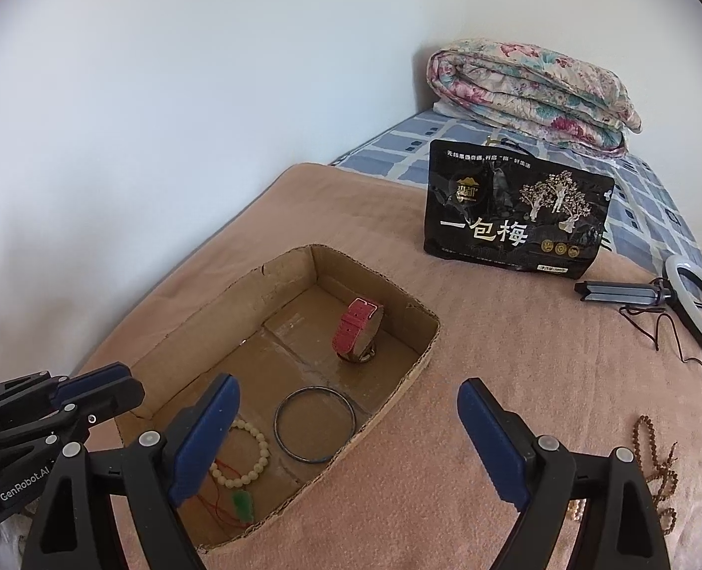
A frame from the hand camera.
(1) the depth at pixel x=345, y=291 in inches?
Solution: Roughly 12.7 inches from the viewpoint.
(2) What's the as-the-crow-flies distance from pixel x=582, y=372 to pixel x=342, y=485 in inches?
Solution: It's about 10.5 inches.
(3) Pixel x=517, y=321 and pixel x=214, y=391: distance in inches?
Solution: About 12.4 inches.
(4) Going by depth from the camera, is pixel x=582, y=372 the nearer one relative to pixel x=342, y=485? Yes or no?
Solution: no
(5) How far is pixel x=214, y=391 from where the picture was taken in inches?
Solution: 3.8 inches or so.
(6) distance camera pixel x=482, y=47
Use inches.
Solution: The camera is 26.4 inches from pixel x=482, y=47.
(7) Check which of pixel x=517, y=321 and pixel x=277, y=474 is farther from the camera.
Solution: Pixel x=517, y=321 is deeper.
